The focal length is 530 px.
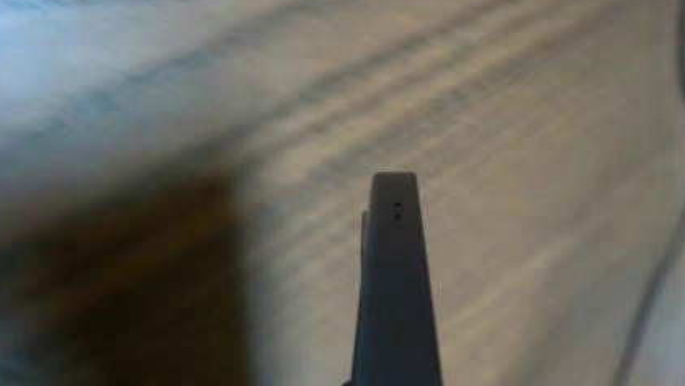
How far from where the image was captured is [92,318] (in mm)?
110

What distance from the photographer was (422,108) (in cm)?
16.2

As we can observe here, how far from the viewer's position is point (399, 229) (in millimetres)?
108

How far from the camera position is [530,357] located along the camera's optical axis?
0.259 meters

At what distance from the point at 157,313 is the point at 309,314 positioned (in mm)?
44

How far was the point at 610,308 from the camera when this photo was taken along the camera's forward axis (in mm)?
330

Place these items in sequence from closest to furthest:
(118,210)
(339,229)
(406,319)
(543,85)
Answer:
1. (406,319)
2. (118,210)
3. (339,229)
4. (543,85)

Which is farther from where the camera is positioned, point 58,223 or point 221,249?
point 221,249

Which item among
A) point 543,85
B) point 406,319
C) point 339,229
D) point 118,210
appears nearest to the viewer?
point 406,319

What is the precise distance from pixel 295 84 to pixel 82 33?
4.6cm

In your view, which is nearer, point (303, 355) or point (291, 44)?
point (291, 44)

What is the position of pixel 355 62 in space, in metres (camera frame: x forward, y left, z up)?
(0.140, -0.004, 0.033)

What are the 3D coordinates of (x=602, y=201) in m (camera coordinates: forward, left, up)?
(0.275, -0.141, -0.005)

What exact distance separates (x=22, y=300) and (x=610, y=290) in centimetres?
32.1

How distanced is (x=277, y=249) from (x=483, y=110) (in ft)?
0.295

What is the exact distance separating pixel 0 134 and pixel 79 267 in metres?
0.027

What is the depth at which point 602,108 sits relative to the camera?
0.248 metres

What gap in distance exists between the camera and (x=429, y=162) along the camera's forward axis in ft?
0.556

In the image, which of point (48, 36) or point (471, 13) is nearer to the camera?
point (48, 36)

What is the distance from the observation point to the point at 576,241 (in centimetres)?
26.5

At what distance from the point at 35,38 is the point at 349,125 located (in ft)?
0.236

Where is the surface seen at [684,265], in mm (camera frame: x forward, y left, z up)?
(443, -308, -65)

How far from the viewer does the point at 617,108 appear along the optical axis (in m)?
0.259
